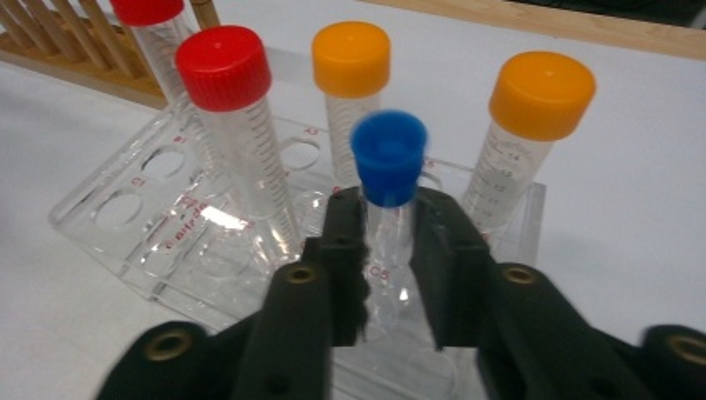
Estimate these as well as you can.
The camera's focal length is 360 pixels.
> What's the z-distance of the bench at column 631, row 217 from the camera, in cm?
19.8 cm
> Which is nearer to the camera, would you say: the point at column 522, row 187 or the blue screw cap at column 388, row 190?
the blue screw cap at column 388, row 190
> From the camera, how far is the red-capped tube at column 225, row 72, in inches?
3.1 in
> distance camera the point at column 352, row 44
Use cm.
9.2 cm
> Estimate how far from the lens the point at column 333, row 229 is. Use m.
0.081 m
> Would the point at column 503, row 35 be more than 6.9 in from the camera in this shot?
yes
